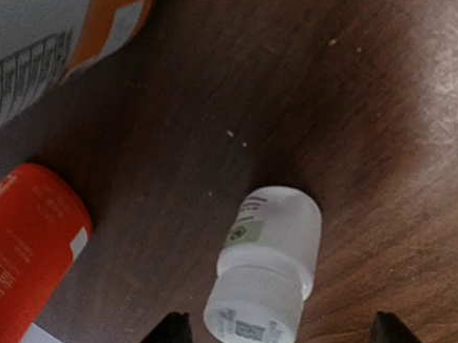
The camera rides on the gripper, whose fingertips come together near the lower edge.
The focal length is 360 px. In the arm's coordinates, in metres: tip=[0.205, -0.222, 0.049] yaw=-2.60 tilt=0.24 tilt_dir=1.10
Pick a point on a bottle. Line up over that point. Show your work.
Bottle: at (266, 264)
Going straight down, the gripper lands at: (281, 332)
Offset right in the image ≈ -0.007 m
Offset up in the image ≈ 0.018 m
Image right, in the arm's axes = (cos(yaw), sin(yaw)) = (cos(-2.60), sin(-2.60)) = (-0.857, -0.516)
Image up, in the arm's axes = (-sin(yaw), cos(yaw)) = (0.516, -0.857)
Move = offset right × image right + offset up × image up = -0.007 × (-0.857, -0.516) + 0.018 × (0.516, -0.857) = (0.015, -0.012) m
Target = tip + move = (0.205, -0.222) + (0.015, -0.012) = (0.220, -0.234) m
Distance to move = √(0.015² + (-0.012)²) = 0.019 m
Lined up already (within 0.02 m)? 0.019 < 0.02, so yes
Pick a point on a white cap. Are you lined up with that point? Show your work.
White cap: at (254, 304)
Going straight down, the gripper lands at: (281, 332)
Offset right in the image ≈ -0.006 m
Offset up in the image ≈ 0.017 m
Image right, in the arm's axes = (cos(yaw), sin(yaw)) = (cos(-2.60), sin(-2.60)) = (-0.857, -0.516)
Image up, in the arm's axes = (-sin(yaw), cos(yaw)) = (0.516, -0.857)
Move = offset right × image right + offset up × image up = -0.006 × (-0.857, -0.516) + 0.017 × (0.516, -0.857) = (0.014, -0.011) m
Target = tip + move = (0.205, -0.222) + (0.014, -0.011) = (0.219, -0.233) m
Distance to move = √(0.014² + (-0.011)²) = 0.018 m
Lined up (within 0.02 m)? 0.018 < 0.02, so yes
